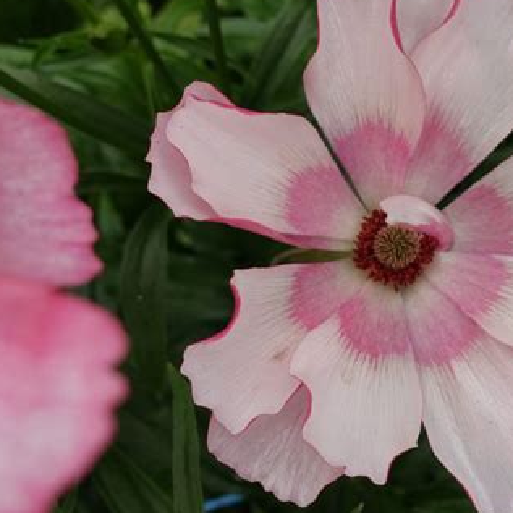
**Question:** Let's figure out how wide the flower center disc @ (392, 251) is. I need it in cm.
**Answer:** 1.1 cm

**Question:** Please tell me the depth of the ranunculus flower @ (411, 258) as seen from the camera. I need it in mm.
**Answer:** 244 mm

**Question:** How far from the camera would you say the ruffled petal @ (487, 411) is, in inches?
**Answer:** 9.0 in

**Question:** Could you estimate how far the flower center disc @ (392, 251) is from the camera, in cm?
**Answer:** 24.3 cm

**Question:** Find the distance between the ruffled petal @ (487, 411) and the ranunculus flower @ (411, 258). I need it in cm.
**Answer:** 2.8 cm

